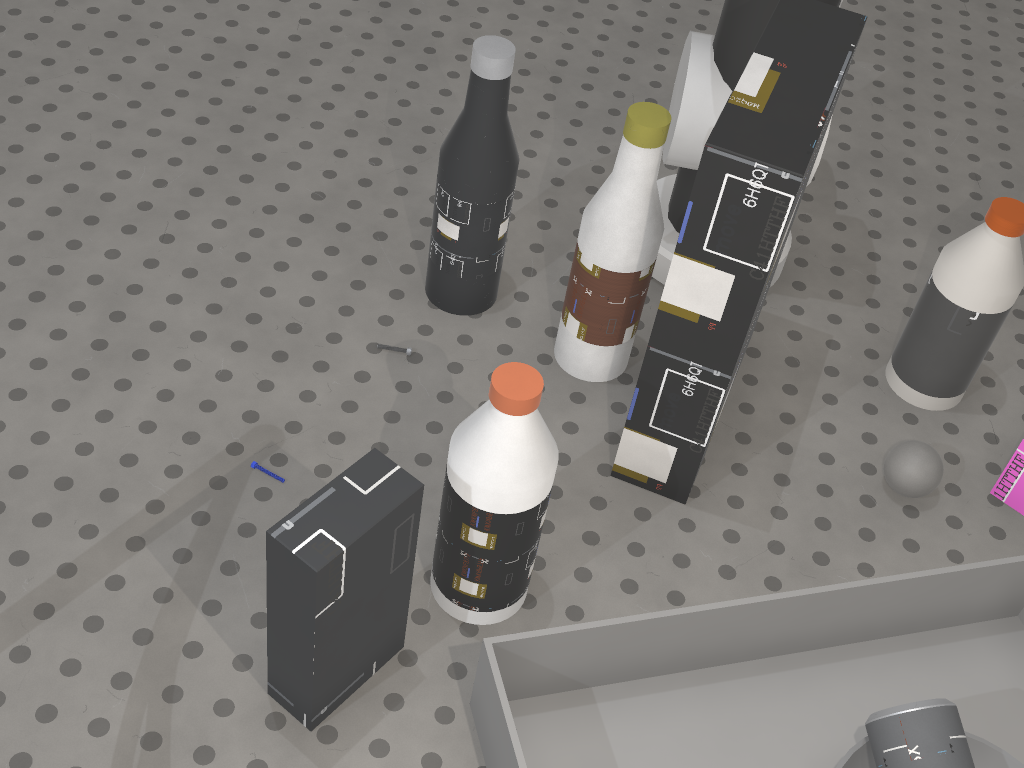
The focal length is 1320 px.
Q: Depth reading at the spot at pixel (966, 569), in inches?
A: 33.6
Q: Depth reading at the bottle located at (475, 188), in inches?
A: 38.3
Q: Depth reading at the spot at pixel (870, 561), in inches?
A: 37.2
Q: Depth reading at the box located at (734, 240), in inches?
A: 31.0
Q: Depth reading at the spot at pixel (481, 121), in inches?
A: 37.3
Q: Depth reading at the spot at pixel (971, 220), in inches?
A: 49.0
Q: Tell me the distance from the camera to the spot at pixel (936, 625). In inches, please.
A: 35.5
